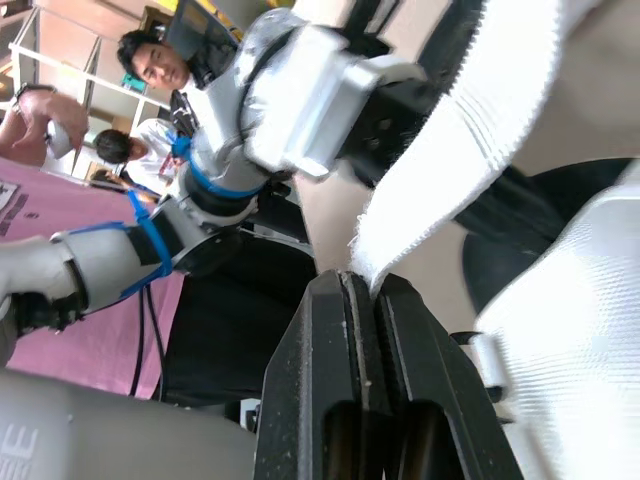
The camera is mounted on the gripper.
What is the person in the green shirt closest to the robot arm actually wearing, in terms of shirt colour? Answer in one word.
Pink
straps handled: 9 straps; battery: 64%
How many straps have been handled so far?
So far, 9 straps have been handled.
Distance of the white strap at [480, 131] from camera < 0.027 metres?
no
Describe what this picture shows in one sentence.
A black gripper holds the end of a white woven strip, with another robot arm, a person in a pink shirt and other people in the room around it.
Work out which of the point at [469, 298] and the point at [576, 258] is closer to the camera.
the point at [576, 258]
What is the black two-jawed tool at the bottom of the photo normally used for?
It is used for gripping and holding objects.
how far past the point at [21, 258] is the point at [158, 248], depth-wise
(Unit: m)
about 0.055 metres
How far into the scene is the point at [460, 386], counting from the camera? (Unit: m)
about 0.060 metres
